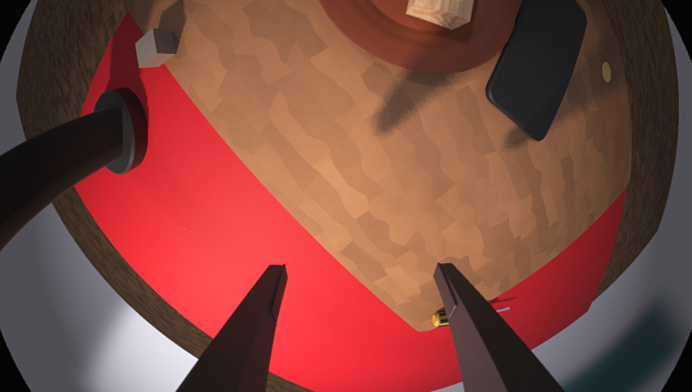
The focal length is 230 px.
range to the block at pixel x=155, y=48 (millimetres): 104
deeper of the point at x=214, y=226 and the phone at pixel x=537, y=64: point at x=214, y=226
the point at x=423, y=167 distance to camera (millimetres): 169
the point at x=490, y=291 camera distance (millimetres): 238
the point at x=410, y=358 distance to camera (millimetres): 328
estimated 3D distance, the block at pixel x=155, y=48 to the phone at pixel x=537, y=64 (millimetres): 291
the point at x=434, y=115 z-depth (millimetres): 150
